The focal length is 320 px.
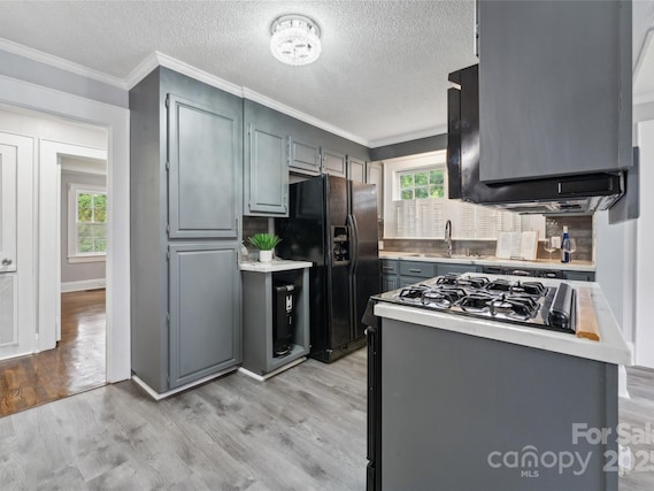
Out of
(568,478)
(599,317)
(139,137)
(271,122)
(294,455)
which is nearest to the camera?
(568,478)

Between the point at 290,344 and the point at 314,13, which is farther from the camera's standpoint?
the point at 290,344

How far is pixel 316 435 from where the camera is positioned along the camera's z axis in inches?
74.5

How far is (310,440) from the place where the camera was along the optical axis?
1.84 m

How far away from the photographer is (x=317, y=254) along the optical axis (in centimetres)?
301

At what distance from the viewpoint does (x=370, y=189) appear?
348cm

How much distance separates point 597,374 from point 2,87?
11.0 feet

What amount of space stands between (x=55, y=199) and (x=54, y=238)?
1.34ft

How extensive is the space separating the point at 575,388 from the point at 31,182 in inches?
173

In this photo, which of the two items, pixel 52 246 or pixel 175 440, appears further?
pixel 52 246

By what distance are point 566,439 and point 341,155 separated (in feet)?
11.5

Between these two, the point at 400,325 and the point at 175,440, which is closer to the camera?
the point at 400,325

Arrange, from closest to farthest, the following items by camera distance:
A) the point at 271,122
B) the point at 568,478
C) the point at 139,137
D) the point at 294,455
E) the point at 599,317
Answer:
the point at 568,478, the point at 599,317, the point at 294,455, the point at 139,137, the point at 271,122

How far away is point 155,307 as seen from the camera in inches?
91.1

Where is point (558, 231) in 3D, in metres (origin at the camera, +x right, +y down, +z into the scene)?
(2.38, -0.14, 3.28)

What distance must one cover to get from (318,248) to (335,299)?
0.51 m

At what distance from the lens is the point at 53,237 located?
10.7ft

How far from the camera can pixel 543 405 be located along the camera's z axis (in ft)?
3.09

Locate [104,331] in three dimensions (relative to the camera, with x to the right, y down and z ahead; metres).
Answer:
(-2.78, 1.07, 3.89)

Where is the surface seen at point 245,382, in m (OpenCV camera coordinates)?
(-0.67, 1.13, 2.59)

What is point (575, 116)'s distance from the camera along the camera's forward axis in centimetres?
86

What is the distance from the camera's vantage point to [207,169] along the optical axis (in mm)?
2515

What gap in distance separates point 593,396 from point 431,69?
2425 mm
